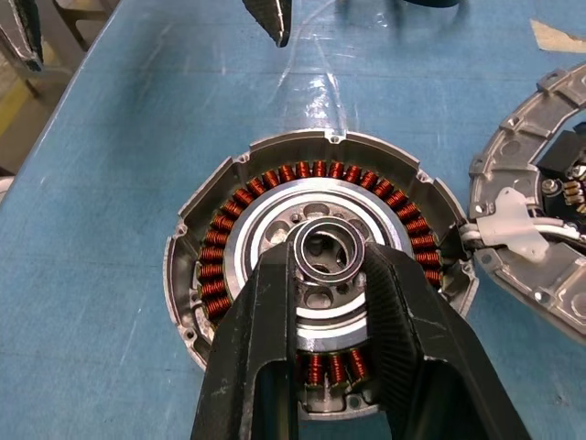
[request] Could you figure out which of the motor housing seen at x=316, y=313 and point x=355, y=85 is farther away?
[reply] Point x=355, y=85
[request] How far into the scene is point x=158, y=104, counting from the camera?
[reply] 19.9 cm
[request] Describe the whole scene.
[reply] Two black gripper fingers hold a metal ring over the centre of an open, round metal housing lined with copper coils. The housing sits on a blue work surface. To the right is another metal part with white cables and a white connector, partly out of view.
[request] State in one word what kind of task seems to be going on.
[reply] Assembly
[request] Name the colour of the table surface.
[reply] Blue
[request] Which is more close to camera, point x=569, y=56 or point x=553, y=380?
[reply] Point x=553, y=380
[request] How much further from the lens than point x=484, y=199 is point x=240, y=28?
[reply] 12.0 cm
